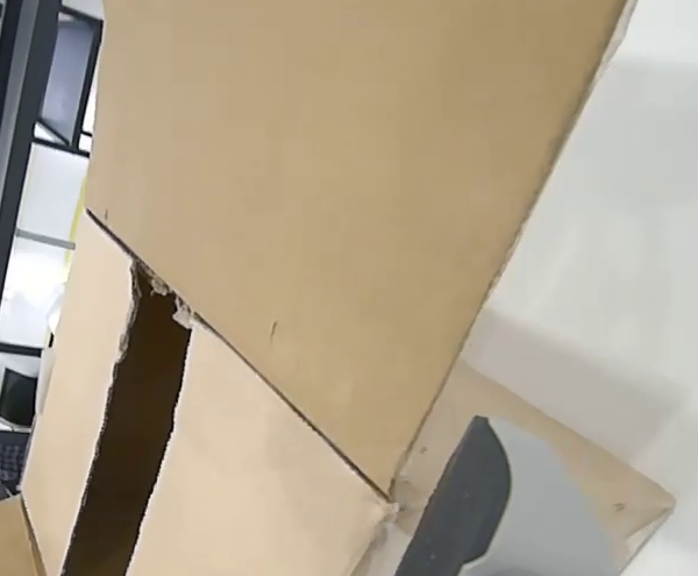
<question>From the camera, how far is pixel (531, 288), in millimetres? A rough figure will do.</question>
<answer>298</answer>
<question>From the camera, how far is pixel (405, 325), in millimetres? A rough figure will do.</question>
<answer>129</answer>
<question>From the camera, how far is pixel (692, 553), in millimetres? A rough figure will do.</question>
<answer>226</answer>
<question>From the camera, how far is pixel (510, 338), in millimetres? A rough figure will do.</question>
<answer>299</answer>
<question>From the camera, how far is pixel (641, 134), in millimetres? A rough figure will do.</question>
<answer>279</answer>
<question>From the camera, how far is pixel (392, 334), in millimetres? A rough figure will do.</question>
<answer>131</answer>
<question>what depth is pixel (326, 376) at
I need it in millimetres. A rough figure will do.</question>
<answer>143</answer>
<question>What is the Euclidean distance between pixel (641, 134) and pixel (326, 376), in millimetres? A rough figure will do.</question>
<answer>203</answer>
